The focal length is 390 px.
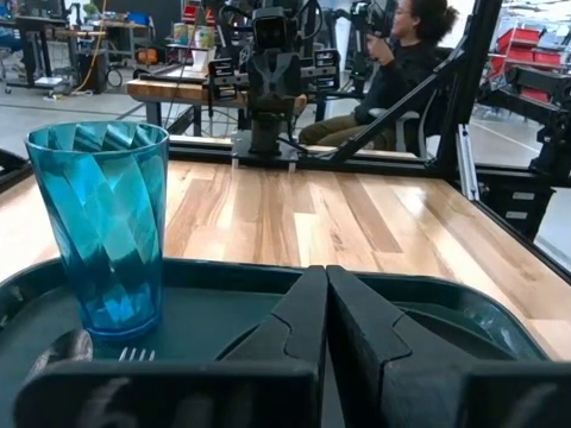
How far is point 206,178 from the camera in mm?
673

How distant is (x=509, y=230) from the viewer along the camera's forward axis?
1.890 ft

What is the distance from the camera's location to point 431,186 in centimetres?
73.3

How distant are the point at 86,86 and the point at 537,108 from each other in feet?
19.998

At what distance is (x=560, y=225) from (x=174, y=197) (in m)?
3.418

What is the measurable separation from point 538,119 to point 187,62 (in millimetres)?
1995

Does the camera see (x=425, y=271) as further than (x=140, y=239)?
Yes

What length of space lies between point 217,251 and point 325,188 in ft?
0.939

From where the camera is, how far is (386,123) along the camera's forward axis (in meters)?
0.739

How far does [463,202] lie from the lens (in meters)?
0.667

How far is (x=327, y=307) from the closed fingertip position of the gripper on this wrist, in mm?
26

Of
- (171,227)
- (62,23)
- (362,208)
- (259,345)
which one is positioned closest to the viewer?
(259,345)

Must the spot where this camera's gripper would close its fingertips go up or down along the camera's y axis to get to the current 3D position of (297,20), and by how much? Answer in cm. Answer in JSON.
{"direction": "up", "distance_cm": 30.7}

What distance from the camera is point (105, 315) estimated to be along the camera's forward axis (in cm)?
29.9

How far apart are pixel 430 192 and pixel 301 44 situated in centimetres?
34.7

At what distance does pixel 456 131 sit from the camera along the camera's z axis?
74.2 cm

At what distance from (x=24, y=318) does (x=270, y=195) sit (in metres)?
0.376

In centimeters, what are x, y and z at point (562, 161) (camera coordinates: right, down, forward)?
(57.9, -11.1, 78.8)

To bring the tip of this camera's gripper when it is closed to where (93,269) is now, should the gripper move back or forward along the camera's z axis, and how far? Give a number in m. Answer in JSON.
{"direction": "forward", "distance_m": 0.169}

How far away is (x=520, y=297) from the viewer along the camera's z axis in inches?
16.33

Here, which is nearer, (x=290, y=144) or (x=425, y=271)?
(x=425, y=271)

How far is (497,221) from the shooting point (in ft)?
1.990

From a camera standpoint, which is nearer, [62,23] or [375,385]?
[375,385]

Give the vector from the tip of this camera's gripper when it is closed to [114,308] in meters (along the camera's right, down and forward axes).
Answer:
(-0.144, 0.053, 0.189)

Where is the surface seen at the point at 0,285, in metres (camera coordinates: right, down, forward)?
(-0.237, 0.060, 0.321)

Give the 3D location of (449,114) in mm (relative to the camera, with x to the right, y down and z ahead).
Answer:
(317, -193, 739)

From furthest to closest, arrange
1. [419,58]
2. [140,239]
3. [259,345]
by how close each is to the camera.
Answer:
[419,58] → [140,239] → [259,345]
